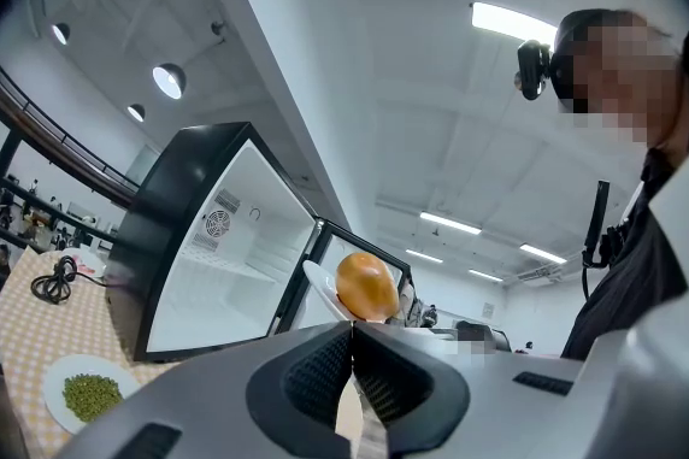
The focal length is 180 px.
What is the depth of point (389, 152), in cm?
336.8
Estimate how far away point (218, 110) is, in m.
2.651
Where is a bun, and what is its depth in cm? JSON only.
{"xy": [365, 283], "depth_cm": 19.4}
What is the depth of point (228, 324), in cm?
43.8
